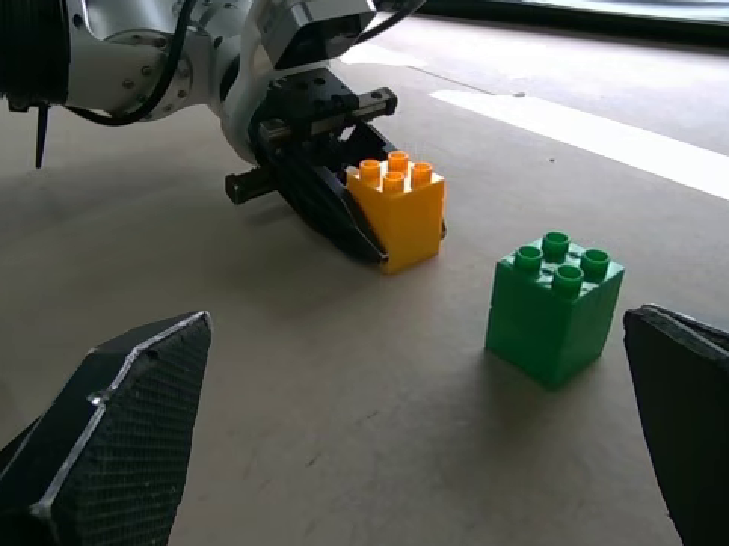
The width of the green cube is 4 cm.
Seen from the camera, the green cube lies at a depth of 19 cm.
